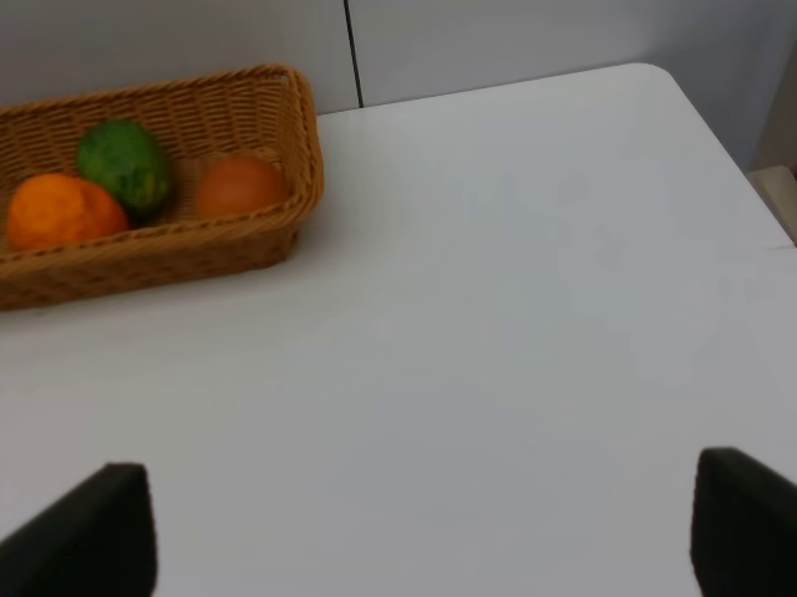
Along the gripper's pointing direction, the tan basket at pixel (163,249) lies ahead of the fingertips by 359 mm.
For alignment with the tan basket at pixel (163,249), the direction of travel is left.
